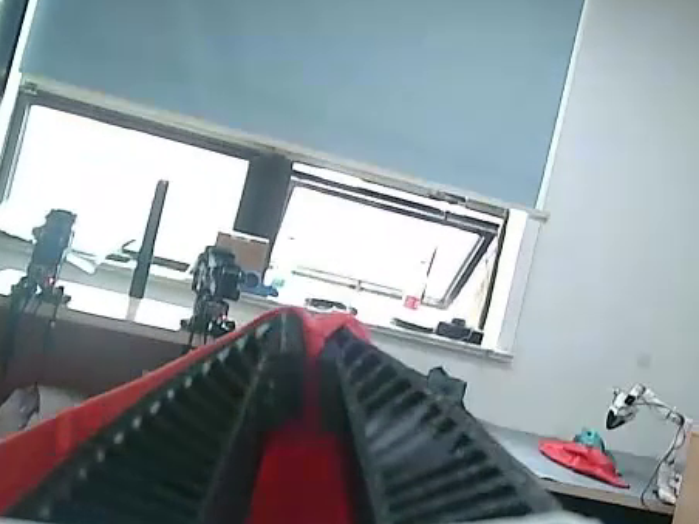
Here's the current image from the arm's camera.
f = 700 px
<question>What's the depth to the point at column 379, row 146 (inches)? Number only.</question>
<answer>92.0</answer>
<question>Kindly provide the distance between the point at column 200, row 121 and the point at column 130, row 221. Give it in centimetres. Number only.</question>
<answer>41.8</answer>
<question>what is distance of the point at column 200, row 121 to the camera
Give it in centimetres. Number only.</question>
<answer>220.8</answer>
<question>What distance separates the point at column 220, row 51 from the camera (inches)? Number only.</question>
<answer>86.6</answer>
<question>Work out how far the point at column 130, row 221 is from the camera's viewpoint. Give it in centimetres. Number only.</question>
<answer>231.6</answer>
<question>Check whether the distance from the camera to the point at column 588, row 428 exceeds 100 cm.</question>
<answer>yes</answer>
